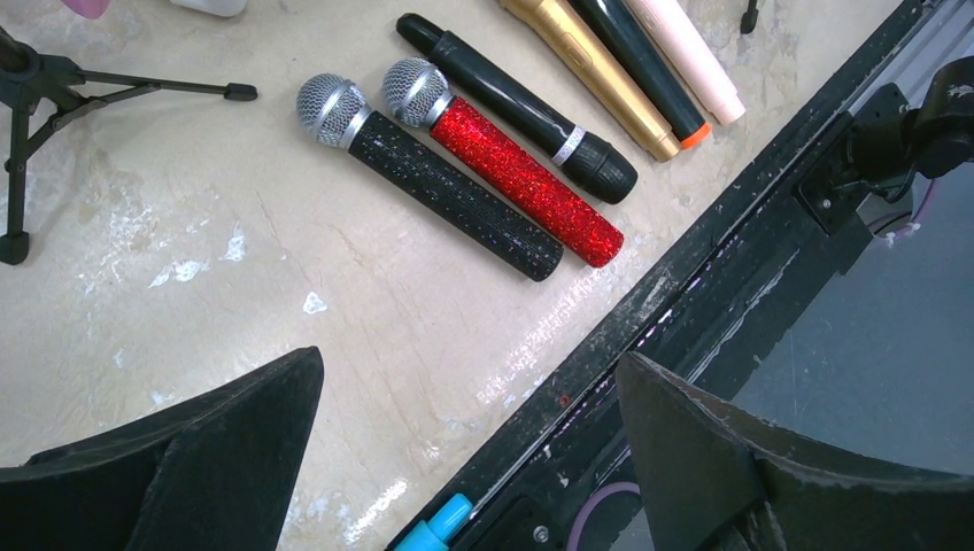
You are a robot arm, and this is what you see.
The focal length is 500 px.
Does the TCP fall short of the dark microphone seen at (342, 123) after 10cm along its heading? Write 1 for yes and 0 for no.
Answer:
1
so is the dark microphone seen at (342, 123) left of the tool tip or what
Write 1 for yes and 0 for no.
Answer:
1
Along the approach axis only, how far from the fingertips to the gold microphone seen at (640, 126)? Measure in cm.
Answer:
32.1
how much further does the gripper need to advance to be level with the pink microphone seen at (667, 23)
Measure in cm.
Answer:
39.2
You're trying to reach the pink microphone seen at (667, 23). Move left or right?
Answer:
right
